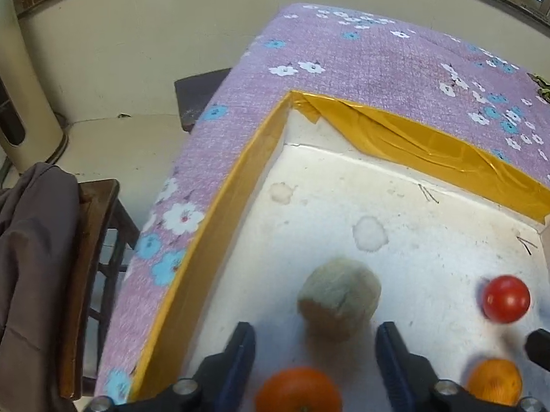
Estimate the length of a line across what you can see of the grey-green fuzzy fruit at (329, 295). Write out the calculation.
True span ≈ 3.3 cm
Edge pixels: (304, 282), (371, 317)
Apparent span = √((371 - 304)² + (317 - 282)²) = 76 px
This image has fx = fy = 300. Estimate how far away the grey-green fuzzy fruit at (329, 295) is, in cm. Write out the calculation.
Depth = focal length · true span / apparent span = 300 · 3.3 / 76 = 13.0 cm
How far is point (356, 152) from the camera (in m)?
0.20
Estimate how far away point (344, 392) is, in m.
0.13
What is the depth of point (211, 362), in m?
0.09
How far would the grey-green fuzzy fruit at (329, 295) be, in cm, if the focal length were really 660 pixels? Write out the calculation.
Depth = focal length · true span / apparent span = 660 · 3.3 / 76 = 28.7 cm
